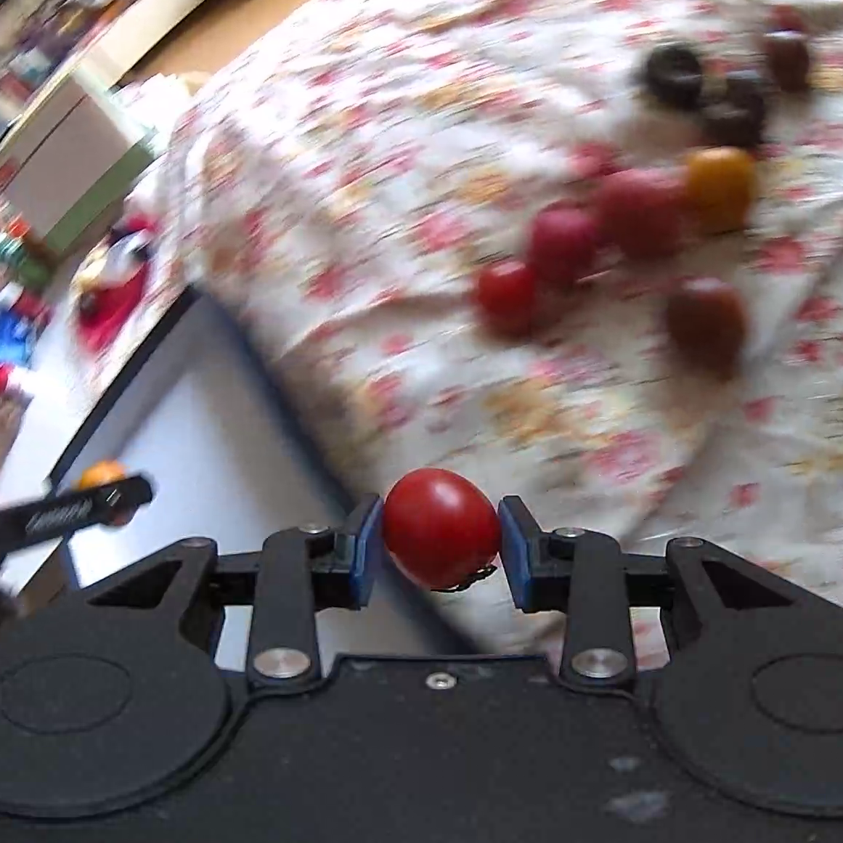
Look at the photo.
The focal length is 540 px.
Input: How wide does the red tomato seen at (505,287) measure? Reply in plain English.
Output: The red tomato seen at (505,287) is roughly 1.1 in across.
